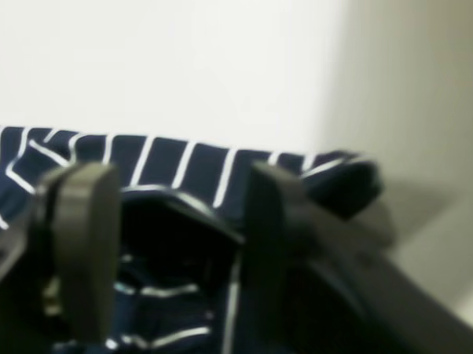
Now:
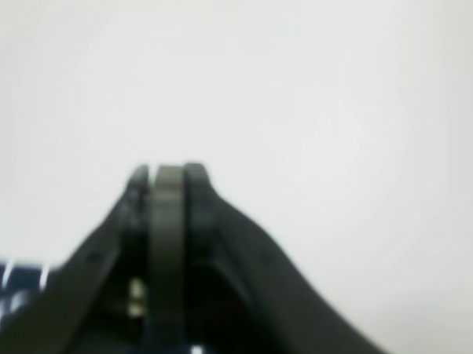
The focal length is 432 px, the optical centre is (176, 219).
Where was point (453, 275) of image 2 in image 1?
[166, 3]
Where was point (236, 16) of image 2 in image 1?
out of view
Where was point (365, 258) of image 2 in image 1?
[123, 15]
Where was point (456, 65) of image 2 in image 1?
out of view
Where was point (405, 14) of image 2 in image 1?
out of view
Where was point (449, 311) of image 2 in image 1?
[166, 21]
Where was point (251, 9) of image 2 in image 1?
out of view
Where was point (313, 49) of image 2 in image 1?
out of view
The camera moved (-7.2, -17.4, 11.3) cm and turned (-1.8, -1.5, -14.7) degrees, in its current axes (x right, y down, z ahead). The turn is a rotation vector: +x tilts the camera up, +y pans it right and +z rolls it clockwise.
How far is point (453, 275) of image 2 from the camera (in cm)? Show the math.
Same point in image 1: (166, 3)
Lens distortion: small
With the camera's turn undone = (166, 3) rotated by (1.8, 1.5, 14.7) degrees = (235, -8)
Disparity in y = -8 - 275 = -283 px
Pixels from centre = -8 - 219 = -227 px
Depth = (focal length × move down - pixels from centre × move ahead) / disparity = (432 × (-17.4) - (-227) × 11.3) / (-283) = (-7516.8 - (-2565.1)) / (-283) = -4951.7 / (-283) = 17.5 cm
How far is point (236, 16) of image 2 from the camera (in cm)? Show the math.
Same point in image 1: out of view, so can't triangulate
Estimated depth ≈ 25.2 cm
